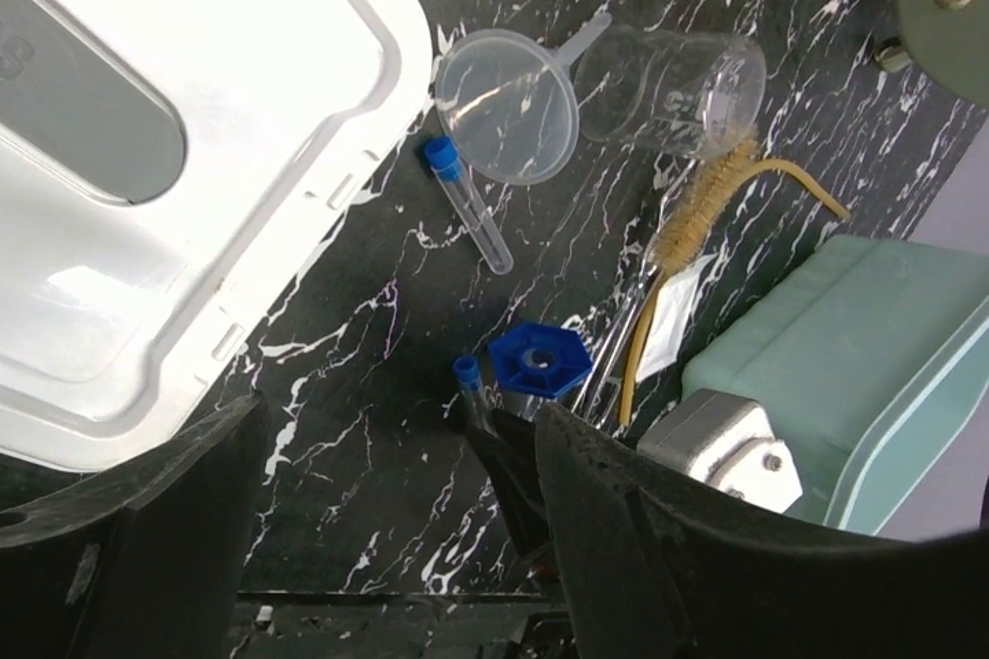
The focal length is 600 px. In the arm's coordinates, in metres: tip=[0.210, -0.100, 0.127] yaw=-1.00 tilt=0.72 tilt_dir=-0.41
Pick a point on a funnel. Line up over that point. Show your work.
Funnel: pixel (508, 103)
Going straight down, the gripper lands at: (242, 276)
Offset right in the picture: about 0.140 m
Offset up in the picture: about 0.049 m
Picture right, in the arm's axes = (cos(yaw), sin(yaw)) = (cos(-1.00), sin(-1.00)) = (0.540, -0.841)
Picture up, in the arm's axes = (-sin(yaw), cos(yaw)) = (0.841, 0.540)
Move = offset right * picture right + offset up * picture up = 0.140 * (0.540, -0.841) + 0.049 * (0.841, 0.540) = (0.117, -0.091) m
Goal = tip + move = (0.210, -0.100) + (0.117, -0.091) = (0.327, -0.191) m
Length of the move = sqrt(0.117^2 + (-0.091)^2) = 0.148 m
Lined up before the move (within 0.02 m)? 0.148 >= 0.02, so no
